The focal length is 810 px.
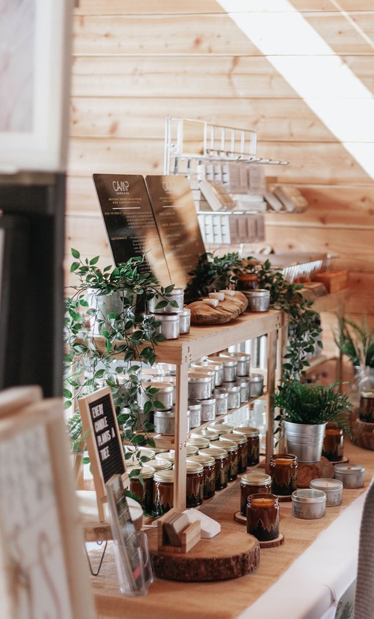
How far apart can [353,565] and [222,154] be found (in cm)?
256

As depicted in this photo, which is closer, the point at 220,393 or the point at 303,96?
the point at 220,393

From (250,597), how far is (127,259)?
99 cm

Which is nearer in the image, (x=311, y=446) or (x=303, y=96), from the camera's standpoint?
(x=311, y=446)

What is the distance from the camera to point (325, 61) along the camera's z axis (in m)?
3.95

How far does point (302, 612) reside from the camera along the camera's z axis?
1.69 m

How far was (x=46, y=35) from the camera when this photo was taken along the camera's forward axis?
818 mm

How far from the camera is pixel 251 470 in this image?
2.66m

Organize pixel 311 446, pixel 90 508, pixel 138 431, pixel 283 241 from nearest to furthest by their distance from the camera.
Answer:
1. pixel 90 508
2. pixel 138 431
3. pixel 311 446
4. pixel 283 241

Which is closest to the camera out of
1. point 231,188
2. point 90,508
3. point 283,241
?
point 90,508

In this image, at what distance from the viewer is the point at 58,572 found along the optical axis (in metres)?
0.81

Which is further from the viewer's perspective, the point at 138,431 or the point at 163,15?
the point at 163,15

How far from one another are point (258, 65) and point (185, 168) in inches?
24.7

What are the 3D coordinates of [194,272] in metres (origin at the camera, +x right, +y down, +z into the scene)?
(0.03, -0.12, 2.62)

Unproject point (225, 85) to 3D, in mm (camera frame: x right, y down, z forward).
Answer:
(198, -1146, 4133)

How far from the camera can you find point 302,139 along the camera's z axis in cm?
404

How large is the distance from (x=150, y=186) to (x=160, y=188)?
6 cm

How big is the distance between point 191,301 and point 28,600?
1.78 meters

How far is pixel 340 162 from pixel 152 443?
237cm

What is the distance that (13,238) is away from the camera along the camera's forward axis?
840 mm

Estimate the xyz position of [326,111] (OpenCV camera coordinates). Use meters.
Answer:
(0.69, -0.98, 3.99)

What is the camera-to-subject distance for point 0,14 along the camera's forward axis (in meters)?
0.84

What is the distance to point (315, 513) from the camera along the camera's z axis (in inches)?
90.0
